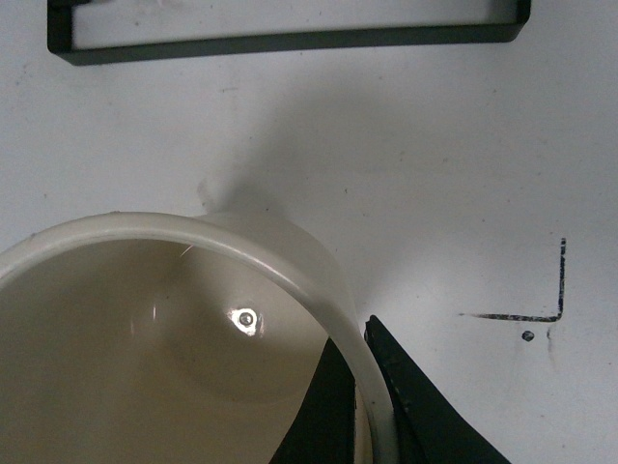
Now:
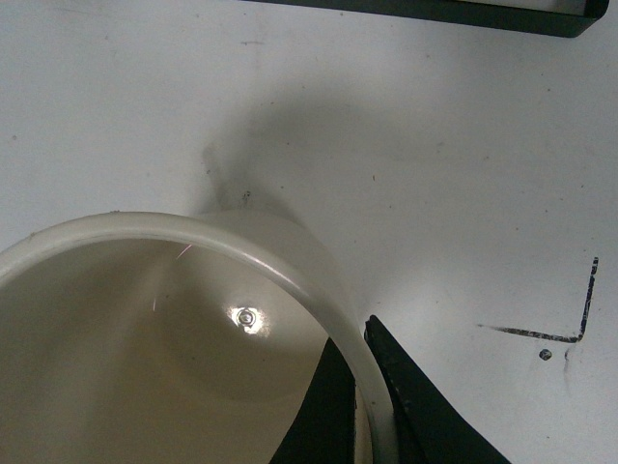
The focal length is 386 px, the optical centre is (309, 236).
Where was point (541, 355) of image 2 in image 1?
[523, 336]
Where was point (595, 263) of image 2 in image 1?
[563, 244]
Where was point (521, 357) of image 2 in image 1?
[505, 340]
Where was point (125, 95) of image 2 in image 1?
[128, 148]
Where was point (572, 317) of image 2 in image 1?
[548, 297]
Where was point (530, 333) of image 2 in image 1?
[510, 316]
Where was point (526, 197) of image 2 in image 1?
[488, 190]
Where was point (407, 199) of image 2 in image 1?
[378, 206]
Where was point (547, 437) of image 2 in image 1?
[542, 416]
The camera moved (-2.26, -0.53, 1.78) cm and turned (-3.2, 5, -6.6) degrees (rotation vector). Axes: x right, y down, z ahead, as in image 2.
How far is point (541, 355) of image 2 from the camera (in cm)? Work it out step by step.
Same point in image 1: (523, 336)
Lens distortion: small
Corrected for the turn = (523, 336) rotated by (3.2, -5, 6.6) degrees = (468, 330)
Parallax in x = 468 - 541 = -73 px
Pixels from centre = 468 - 309 = 159 px
Depth = (focal length · move right - pixels from centre · move ahead) / parallax = (386 · (-2.26) - 159 · 1.78) / (-73) = (-872.36 - 283.02) / (-73) = -1155.38 / (-73) = 15.8 cm
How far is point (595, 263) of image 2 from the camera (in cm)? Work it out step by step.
Same point in image 1: (563, 244)
Lens distortion: small
Corrected for the turn = (563, 244) rotated by (3.2, -5, 6.6) degrees = (516, 248)
Parallax in x = 516 - 595 = -79 px
Pixels from centre = 516 - 309 = 207 px
Depth = (focal length · move right - pixels from centre · move ahead) / parallax = (386 · (-2.26) - 207 · 1.78) / (-79) = (-872.36 - 368.46) / (-79) = -1240.82 / (-79) = 15.7 cm
